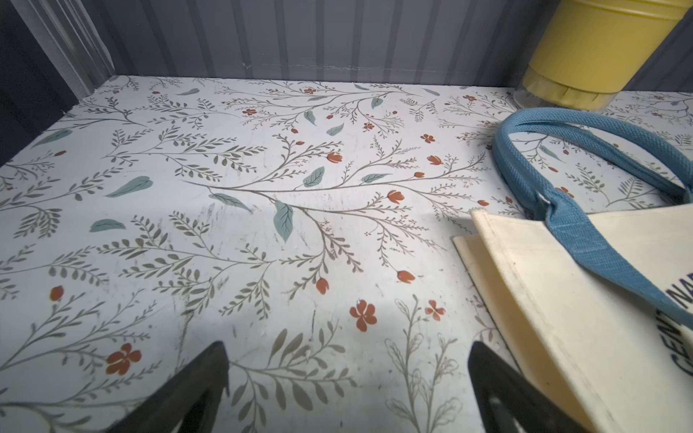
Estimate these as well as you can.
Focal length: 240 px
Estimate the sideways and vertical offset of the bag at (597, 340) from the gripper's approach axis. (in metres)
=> Right: 0.136 metres, down: 0.028 metres.
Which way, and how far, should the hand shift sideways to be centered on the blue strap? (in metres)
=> Right: 0.161 metres.
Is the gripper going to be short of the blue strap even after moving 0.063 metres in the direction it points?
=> Yes.
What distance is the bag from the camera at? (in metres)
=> 0.131 metres.
